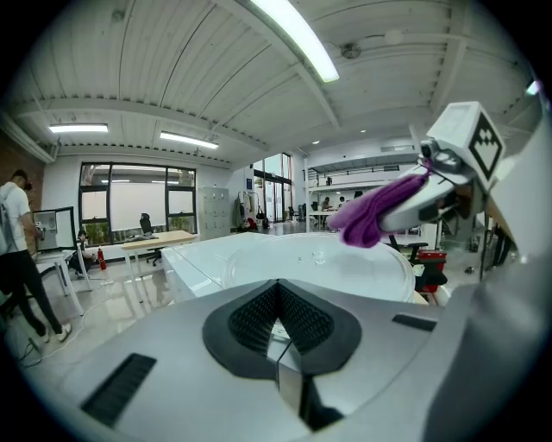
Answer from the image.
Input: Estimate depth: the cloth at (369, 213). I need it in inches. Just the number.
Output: 5
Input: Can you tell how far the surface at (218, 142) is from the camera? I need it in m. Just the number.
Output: 3.02
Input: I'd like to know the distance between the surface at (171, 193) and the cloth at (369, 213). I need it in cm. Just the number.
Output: 472
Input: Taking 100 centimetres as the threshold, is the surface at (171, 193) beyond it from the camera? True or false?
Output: true
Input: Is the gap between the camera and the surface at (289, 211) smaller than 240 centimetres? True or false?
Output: false
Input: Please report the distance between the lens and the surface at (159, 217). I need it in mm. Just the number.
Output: 3115
